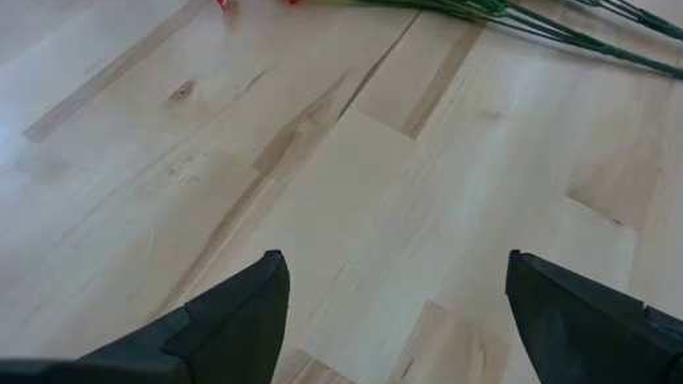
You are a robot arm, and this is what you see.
(1) Estimate the distance from the camera to point (678, 155). Give it in millimetres.
Solution: The depth is 254 millimetres.
(2) please estimate depth for point (655, 85)
Give it in millimetres.
Solution: 284 millimetres, roughly.
(3) Less than 200 millimetres between the lens and point (478, 31)?
Solution: no
(4) Please compare point (555, 43) and point (45, 129) and say which is nearer to the camera.
Solution: The nearer one is point (45, 129).
